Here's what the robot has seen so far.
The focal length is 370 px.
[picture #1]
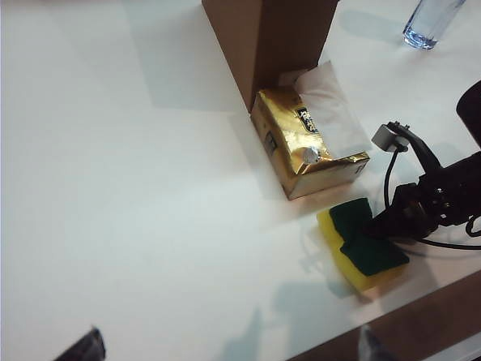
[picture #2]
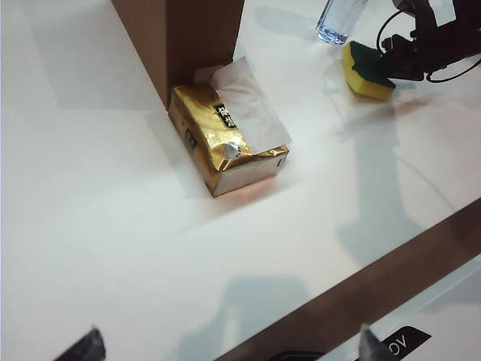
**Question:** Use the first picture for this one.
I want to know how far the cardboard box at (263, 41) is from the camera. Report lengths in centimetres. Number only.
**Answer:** 41.5

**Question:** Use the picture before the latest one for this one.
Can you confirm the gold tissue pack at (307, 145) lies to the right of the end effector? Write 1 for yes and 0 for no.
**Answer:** 1

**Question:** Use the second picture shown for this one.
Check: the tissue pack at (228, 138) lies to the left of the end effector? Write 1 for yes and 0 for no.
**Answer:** 1

